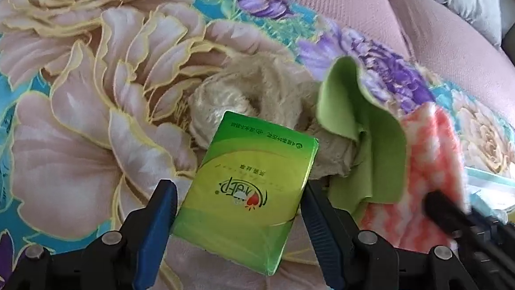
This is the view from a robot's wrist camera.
### From this photo, how wide is the green tissue pack? Answer in a sentence.
From the image, the width of the green tissue pack is estimated at 4.5 centimetres.

### What distance separates the floral blanket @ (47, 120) from the camera? Answer in a sentence.
Measured from the camera, the floral blanket is 16.2 centimetres away.

### checking depth order, the green tissue pack or the beige furry cloth nearer the camera? Answer in a sentence.
In the comparison between the green tissue pack and the beige furry cloth, the closer to the camera is the green tissue pack.

